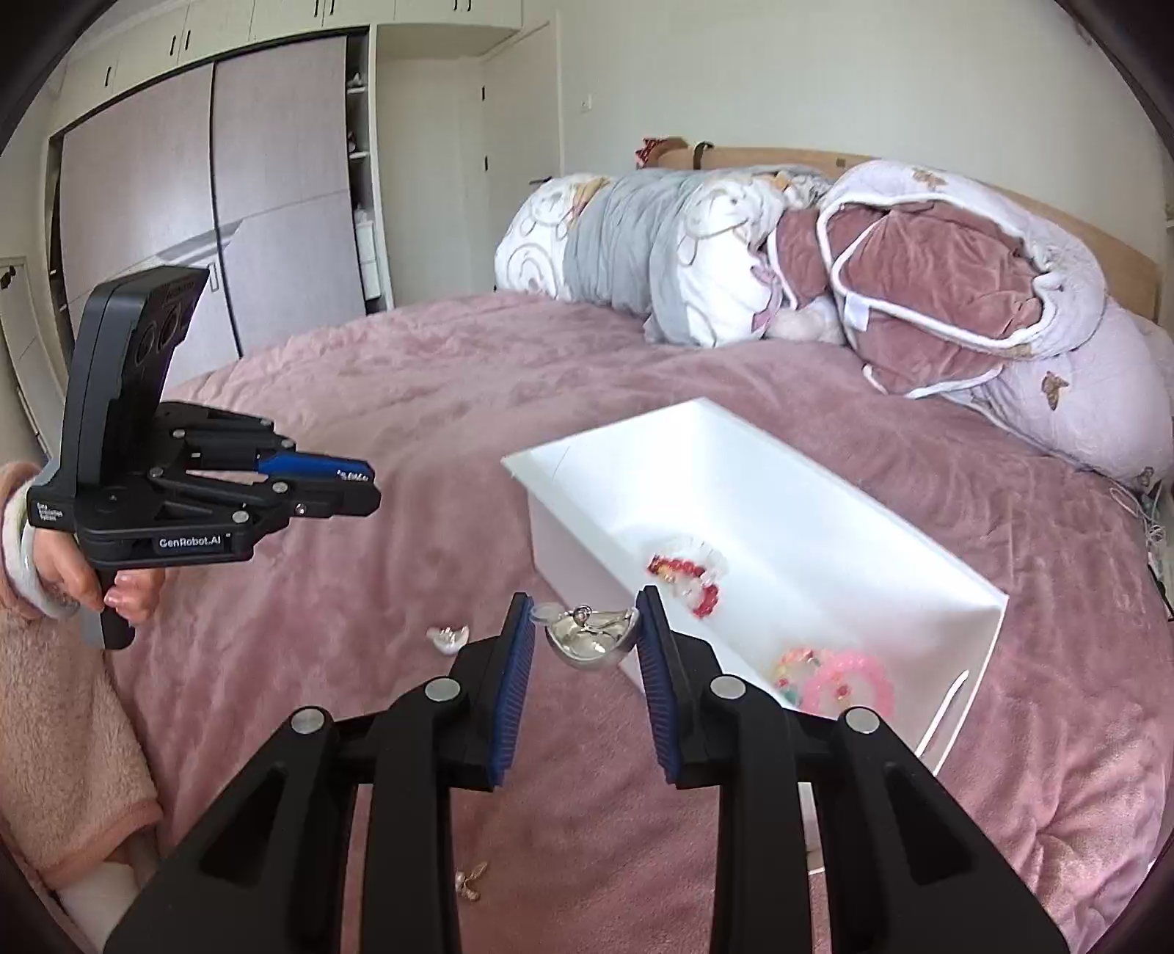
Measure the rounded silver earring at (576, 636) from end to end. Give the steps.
True size ≈ 2.2 cm
Edges: (545, 634), (635, 640)
Apparent size = sqrt((635 - 545)^2 + (640 - 634)^2) = 90 px
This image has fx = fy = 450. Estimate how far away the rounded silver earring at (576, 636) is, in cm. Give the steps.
Distance from the camera = focal length * true size / apparent size = 450 * 2.2 / 90 = 11.0 cm
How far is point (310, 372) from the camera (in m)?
0.79
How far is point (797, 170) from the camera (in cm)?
88.2
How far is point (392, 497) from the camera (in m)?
0.36
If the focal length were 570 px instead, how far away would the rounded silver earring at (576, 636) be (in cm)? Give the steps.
Distance from the camera = focal length * true size / apparent size = 570 * 2.2 / 90 = 13.9 cm
